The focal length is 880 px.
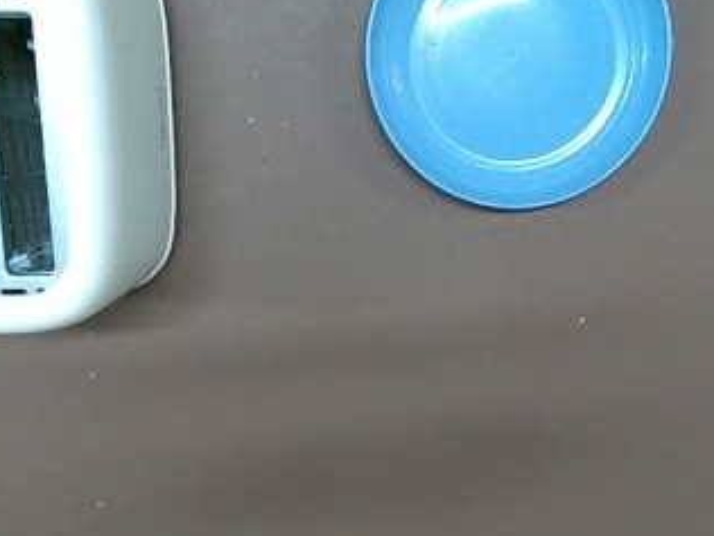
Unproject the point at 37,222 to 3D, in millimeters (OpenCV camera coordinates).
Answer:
(-184, -25, 510)

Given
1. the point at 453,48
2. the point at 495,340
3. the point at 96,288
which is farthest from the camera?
the point at 495,340

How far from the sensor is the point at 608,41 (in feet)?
1.915

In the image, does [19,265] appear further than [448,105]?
No

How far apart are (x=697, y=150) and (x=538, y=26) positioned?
5.58 inches

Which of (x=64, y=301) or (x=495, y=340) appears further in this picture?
(x=495, y=340)

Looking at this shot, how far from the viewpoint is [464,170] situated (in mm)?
596

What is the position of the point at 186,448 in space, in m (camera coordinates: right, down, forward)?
(-0.126, 0.134, 0.645)

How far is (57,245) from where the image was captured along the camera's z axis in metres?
0.453

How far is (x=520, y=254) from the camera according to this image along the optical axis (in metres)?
0.619

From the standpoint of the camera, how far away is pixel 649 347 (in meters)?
0.631

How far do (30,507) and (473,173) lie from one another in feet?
1.347

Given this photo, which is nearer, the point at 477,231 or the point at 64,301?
the point at 64,301

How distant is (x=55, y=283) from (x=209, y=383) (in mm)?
201

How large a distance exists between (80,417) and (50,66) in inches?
11.65

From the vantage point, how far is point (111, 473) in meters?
0.649

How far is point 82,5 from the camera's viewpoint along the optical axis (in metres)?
0.438

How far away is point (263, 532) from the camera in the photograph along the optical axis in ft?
2.156

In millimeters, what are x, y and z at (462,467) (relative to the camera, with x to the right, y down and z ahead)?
(79, 149, 648)

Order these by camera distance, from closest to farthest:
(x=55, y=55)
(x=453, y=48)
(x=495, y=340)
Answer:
(x=55, y=55) < (x=453, y=48) < (x=495, y=340)

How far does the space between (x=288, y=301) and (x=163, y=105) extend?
0.158 meters

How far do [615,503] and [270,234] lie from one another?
330 millimetres

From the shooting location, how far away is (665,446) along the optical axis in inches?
25.38
